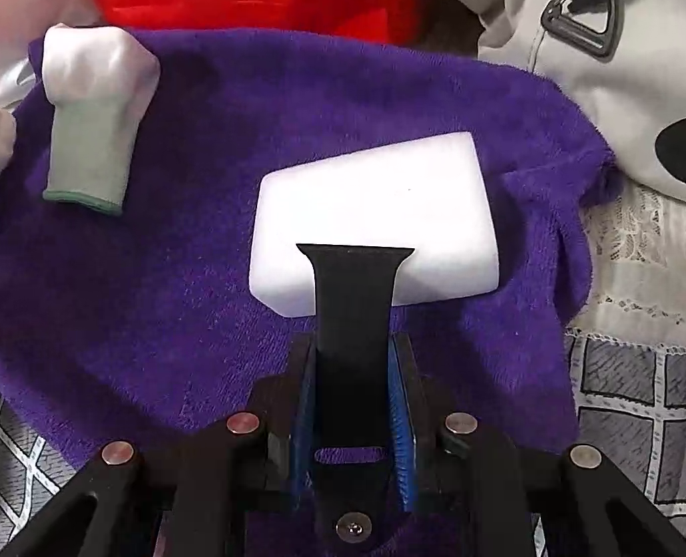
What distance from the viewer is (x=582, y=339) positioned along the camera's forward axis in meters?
0.14

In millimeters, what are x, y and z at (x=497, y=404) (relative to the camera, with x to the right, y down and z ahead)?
(45, 38, 110)

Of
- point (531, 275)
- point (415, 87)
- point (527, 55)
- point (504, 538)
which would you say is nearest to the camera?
point (504, 538)

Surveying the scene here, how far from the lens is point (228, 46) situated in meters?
0.19

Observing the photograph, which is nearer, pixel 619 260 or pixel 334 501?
pixel 334 501

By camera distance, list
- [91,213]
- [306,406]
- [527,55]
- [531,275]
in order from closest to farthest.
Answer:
[306,406] → [531,275] → [527,55] → [91,213]

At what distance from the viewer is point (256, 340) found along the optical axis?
6.08 inches

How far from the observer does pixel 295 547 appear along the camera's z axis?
0.353ft

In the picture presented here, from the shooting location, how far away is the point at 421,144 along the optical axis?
0.13 metres

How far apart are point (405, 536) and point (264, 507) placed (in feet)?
0.19

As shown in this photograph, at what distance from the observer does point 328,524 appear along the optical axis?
106 millimetres

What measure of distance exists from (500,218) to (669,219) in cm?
11.3

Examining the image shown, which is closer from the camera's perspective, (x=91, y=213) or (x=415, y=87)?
(x=415, y=87)

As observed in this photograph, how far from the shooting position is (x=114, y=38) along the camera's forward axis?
0.17 m

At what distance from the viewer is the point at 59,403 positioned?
0.14 metres

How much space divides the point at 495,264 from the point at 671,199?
138 mm

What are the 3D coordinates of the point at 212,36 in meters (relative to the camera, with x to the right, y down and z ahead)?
(-0.075, -0.135, 0.194)

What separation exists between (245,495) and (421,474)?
3.3 centimetres

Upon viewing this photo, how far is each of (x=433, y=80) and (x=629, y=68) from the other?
86 millimetres

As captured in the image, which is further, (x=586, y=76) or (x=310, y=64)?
(x=310, y=64)

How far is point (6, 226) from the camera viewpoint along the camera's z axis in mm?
200

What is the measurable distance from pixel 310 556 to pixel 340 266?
0.09 m

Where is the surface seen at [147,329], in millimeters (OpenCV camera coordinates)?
(-84, 23, 162)
